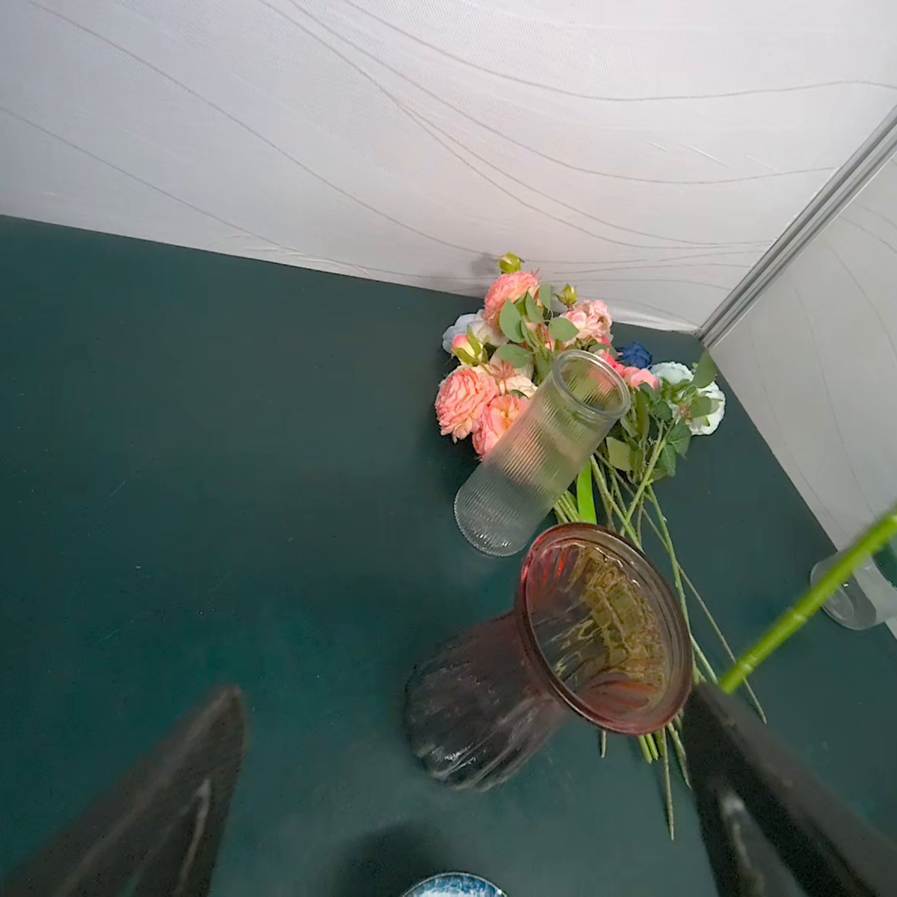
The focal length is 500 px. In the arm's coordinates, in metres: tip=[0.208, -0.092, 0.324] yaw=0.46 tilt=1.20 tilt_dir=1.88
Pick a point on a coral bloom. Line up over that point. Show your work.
Coral bloom: at (467, 387)
Where the gripper would land: (290, 842)
Gap right in the image ~ 0.096 m
Gap up in the image ~ 0.347 m
Image right, in the arm's axes = (cos(yaw), sin(yaw)) = (cos(0.46), sin(0.46)) = (0.896, 0.444)
Image up, in the arm's axes = (-sin(yaw), cos(yaw)) = (-0.444, 0.896)
Move = gap right * image right + gap up * image up = 0.096 * (0.896, 0.444) + 0.347 * (-0.444, 0.896) = (-0.068, 0.354) m
Goal = tip + move = (0.208, -0.092) + (-0.068, 0.354) = (0.140, 0.262) m
Length of the move = sqrt((-0.068)**2 + 0.354**2) = 0.360 m
Lined up before the move (within 0.02 m)? 0.360 >= 0.02, so no
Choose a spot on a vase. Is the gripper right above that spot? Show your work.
Vase: at (587, 652)
Where the gripper would land: (290, 842)
Gap right in the image ~ 0.125 m
Gap up in the image ~ 0.069 m
Image right, in the arm's axes = (cos(yaw), sin(yaw)) = (cos(0.46), sin(0.46)) = (0.896, 0.444)
Image up, in the arm's axes = (-sin(yaw), cos(yaw)) = (-0.444, 0.896)
Move = gap right * image right + gap up * image up = 0.125 * (0.896, 0.444) + 0.069 * (-0.444, 0.896) = (0.081, 0.117) m
Goal = tip + move = (0.208, -0.092) + (0.081, 0.117) = (0.289, 0.025) m
Length of the move = sqrt(0.081**2 + 0.117**2) = 0.142 m
Lined up (within 0.02 m)? 0.142 >= 0.02, so no
